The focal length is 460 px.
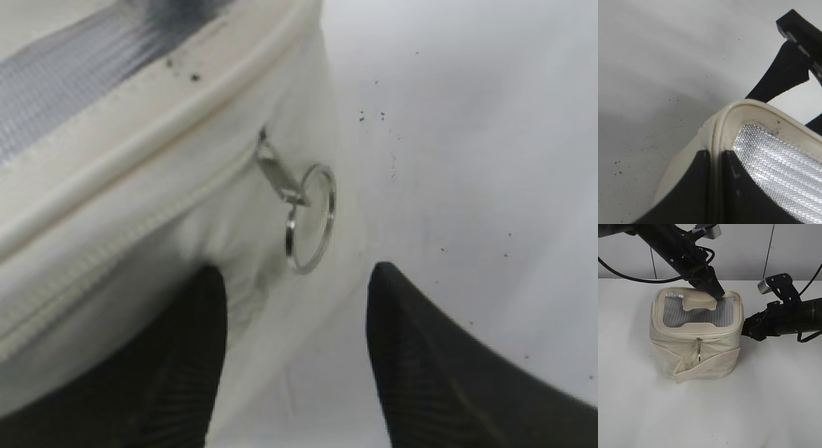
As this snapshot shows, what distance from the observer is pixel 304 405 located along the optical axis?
166mm

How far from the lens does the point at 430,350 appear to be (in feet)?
0.258

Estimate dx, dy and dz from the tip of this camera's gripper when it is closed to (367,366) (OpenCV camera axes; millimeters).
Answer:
(25, 32, 43)

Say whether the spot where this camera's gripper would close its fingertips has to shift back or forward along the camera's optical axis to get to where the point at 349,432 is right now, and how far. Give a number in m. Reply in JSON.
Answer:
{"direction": "forward", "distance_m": 0.036}

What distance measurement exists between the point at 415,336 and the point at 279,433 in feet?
0.337

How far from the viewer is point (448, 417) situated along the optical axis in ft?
0.210

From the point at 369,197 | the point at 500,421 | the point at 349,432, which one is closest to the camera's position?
the point at 500,421

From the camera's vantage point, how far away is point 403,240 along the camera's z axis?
7.06 inches

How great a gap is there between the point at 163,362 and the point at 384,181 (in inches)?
5.32

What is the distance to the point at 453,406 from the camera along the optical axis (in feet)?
0.206

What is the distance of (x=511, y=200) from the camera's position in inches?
6.77

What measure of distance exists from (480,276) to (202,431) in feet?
0.359

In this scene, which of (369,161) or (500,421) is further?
(369,161)

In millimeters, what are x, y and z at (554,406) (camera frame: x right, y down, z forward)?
(34, 27, 62)

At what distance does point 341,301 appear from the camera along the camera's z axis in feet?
0.585

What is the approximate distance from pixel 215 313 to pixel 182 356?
0.024 meters

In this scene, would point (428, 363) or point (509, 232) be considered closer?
point (428, 363)

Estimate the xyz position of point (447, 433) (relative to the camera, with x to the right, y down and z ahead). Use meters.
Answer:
(0.020, 0.032, 0.065)

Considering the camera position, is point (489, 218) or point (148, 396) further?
point (489, 218)

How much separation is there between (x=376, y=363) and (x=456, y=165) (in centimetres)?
10.1

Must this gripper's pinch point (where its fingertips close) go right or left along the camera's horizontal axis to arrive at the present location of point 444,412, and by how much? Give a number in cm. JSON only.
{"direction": "right", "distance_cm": 2.2}

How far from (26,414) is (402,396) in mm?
65

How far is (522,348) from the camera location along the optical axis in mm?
151

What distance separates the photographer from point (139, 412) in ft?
0.204

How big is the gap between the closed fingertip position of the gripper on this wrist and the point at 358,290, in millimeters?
62

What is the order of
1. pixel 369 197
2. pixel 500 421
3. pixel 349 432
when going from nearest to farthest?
pixel 500 421
pixel 349 432
pixel 369 197

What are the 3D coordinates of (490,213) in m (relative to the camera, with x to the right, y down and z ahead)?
(0.071, 0.002, 0.172)
